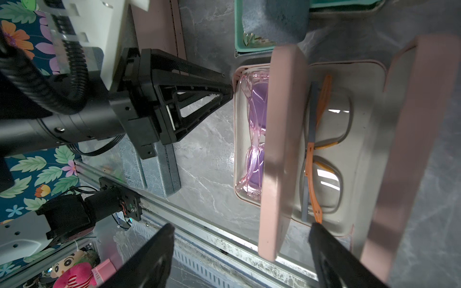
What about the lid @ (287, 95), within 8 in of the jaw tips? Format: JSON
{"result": true}
